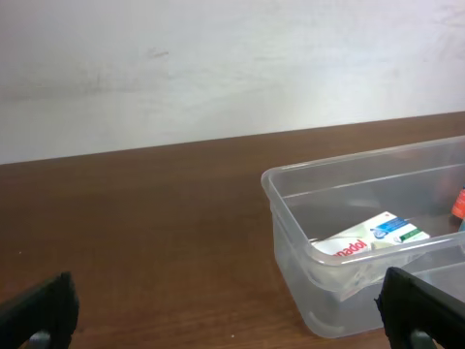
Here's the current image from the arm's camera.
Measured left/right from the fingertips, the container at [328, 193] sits 100 mm right.
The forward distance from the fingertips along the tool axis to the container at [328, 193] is 211 mm.
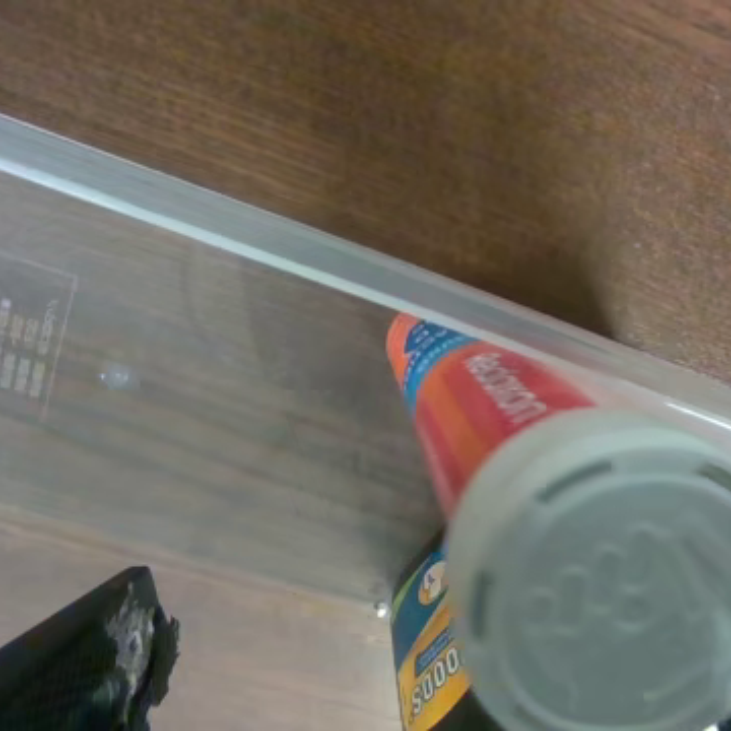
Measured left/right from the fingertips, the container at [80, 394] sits 99 mm left.
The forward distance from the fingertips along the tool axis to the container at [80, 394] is 102 mm.
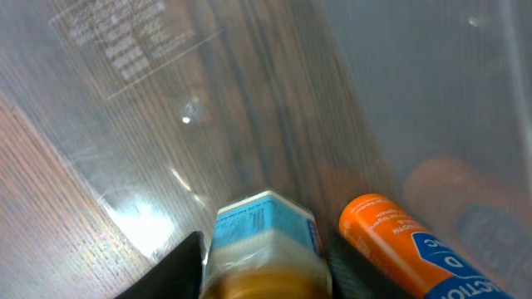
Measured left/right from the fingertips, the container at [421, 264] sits 51 mm right.
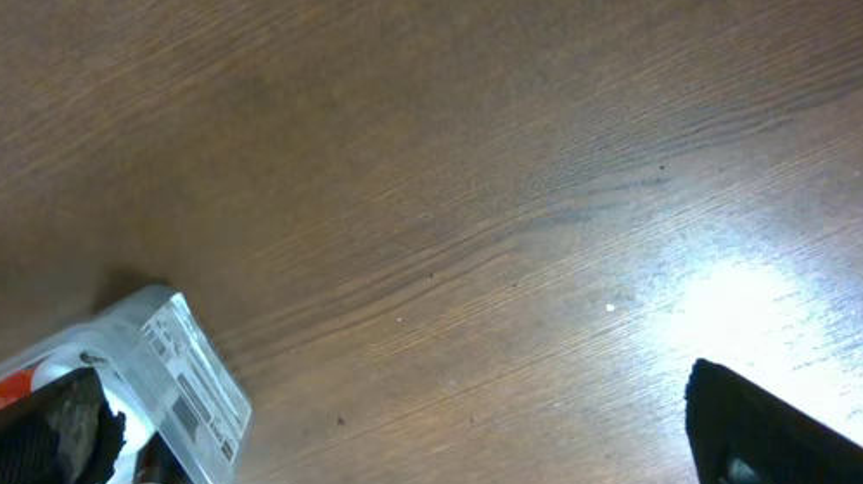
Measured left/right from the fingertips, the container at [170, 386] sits 105 mm left.
